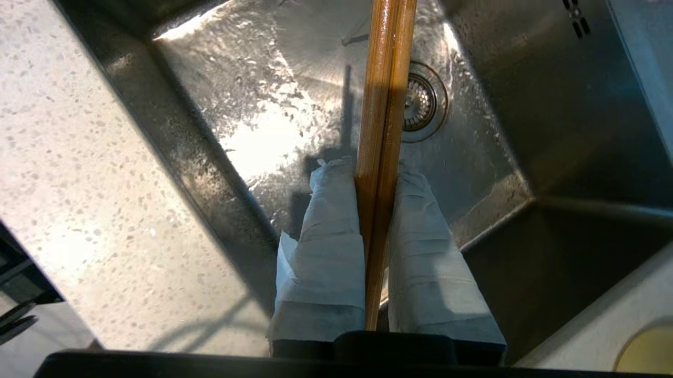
<question>how far away is the surface at (338,146) from the camera in this shot
(in centimetres)</question>
<answer>about 48.9 cm</answer>
<question>I want to know how far the surface at (125,132) is from the camera. (in centimetres)</question>
<answer>about 22.0 cm</answer>
<question>How much more distant than the surface at (260,309) is the surface at (588,31) (centimetres)?</question>
<answer>about 9.7 cm</answer>
<question>What's the camera depth reading for the surface at (605,20) (centimetres)?</question>
<answer>about 32.5 cm</answer>
<question>Using depth, how far is the surface at (338,146) from the surface at (605,20) (centimetres)?</question>
<answer>about 32.3 cm</answer>
<question>distance camera the surface at (435,84)
(in centimetres)</question>
<answer>about 50.9 cm</answer>
